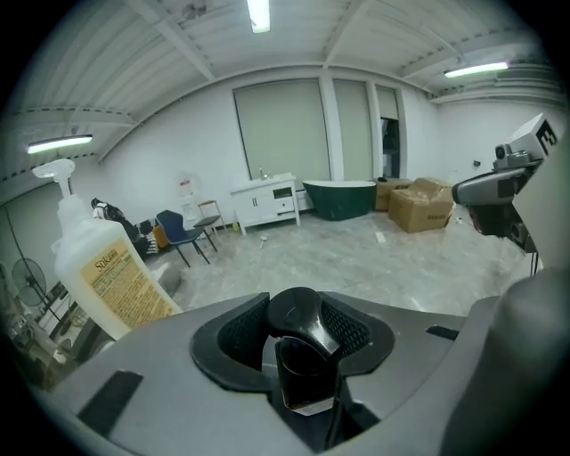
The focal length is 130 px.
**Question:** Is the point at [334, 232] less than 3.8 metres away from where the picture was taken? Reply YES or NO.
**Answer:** YES

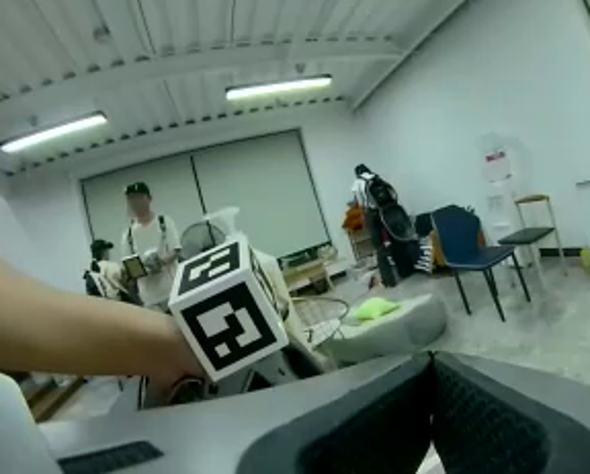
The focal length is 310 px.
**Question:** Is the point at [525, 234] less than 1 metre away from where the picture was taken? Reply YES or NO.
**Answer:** NO

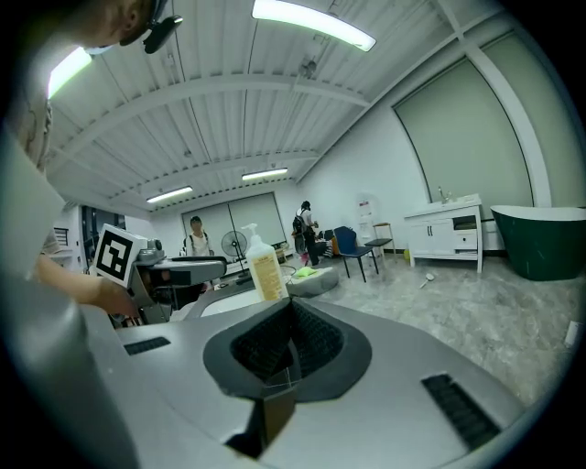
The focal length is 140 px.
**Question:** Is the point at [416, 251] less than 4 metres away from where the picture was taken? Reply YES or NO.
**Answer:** YES

